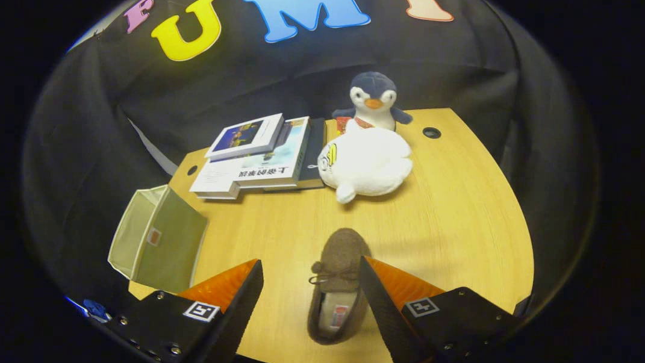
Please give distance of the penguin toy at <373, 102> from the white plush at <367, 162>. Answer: I'd say 0.139 metres.
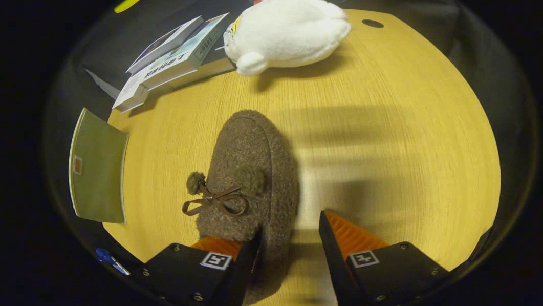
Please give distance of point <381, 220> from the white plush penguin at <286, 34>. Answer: I'd say 0.263 metres.
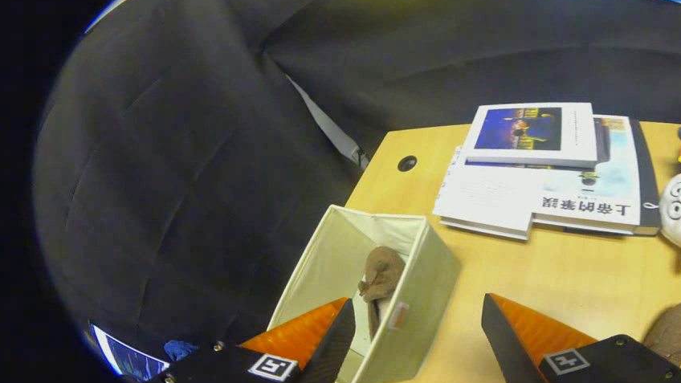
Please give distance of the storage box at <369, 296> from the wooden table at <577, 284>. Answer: I'd say 0.336 metres.
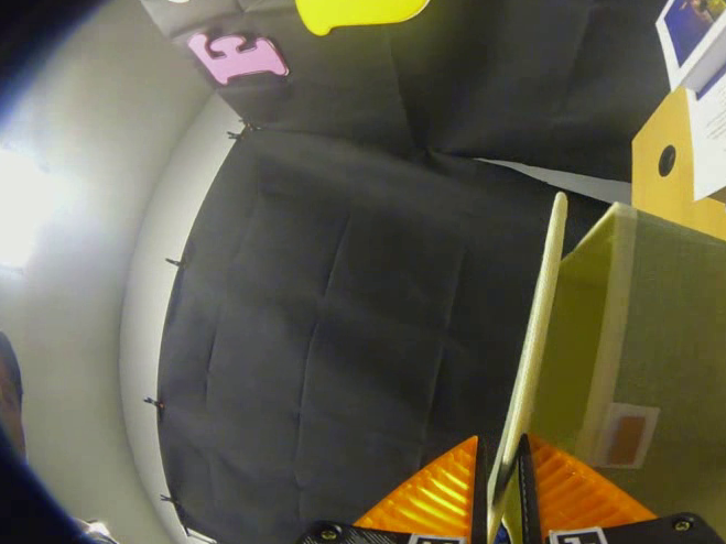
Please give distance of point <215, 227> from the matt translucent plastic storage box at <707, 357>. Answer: I'd say 1.418 metres.
